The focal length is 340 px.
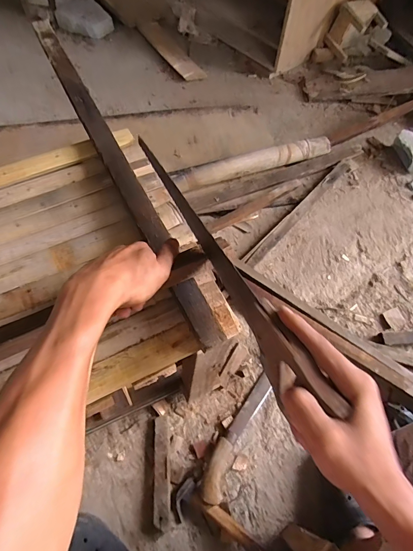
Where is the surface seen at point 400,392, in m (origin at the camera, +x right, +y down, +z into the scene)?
(0.432, 0.261, 0.770)

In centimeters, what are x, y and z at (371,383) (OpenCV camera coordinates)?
(12.9, 8.5, 26.9)

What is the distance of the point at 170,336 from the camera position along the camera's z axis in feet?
1.310

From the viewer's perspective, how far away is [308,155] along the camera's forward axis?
1.058 meters

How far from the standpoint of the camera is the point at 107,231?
1.517 ft

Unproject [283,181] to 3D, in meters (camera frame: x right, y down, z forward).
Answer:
(0.234, -0.285, 1.044)

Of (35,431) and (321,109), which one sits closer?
(35,431)

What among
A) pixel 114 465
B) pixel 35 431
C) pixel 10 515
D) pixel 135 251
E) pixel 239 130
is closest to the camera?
pixel 10 515

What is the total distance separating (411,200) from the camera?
1.049 m

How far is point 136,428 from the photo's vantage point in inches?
29.18

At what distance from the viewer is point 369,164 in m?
1.113

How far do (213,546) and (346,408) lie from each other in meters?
0.581

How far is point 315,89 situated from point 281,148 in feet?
1.381

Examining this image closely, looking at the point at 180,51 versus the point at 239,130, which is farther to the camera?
the point at 180,51

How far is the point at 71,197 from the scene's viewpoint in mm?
484

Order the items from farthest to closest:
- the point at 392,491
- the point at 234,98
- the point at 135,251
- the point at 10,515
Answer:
the point at 234,98 → the point at 135,251 → the point at 392,491 → the point at 10,515

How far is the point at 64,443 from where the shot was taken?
213 millimetres

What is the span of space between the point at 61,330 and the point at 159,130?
99.0 centimetres

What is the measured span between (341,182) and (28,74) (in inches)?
46.88

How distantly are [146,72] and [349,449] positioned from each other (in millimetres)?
1439

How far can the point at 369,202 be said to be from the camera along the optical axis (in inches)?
40.90

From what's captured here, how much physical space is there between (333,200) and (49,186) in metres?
0.821

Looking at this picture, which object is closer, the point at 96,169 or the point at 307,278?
the point at 96,169
